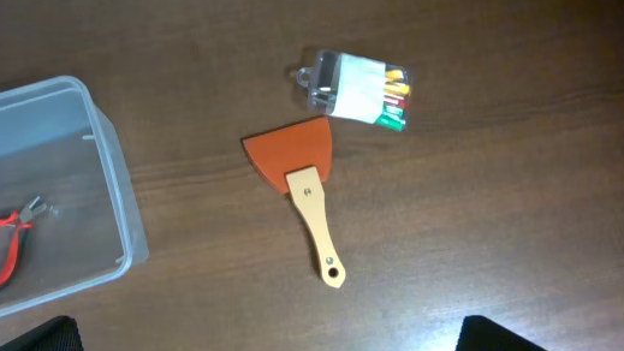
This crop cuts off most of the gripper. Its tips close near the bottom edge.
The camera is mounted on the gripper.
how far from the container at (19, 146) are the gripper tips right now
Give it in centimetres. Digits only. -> 44
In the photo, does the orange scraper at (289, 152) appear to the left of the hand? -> nope
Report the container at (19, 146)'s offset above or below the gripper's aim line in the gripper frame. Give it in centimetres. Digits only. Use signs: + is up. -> -6
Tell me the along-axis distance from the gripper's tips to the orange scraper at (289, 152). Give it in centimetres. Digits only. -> 34
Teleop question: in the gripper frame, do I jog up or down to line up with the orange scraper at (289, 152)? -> down
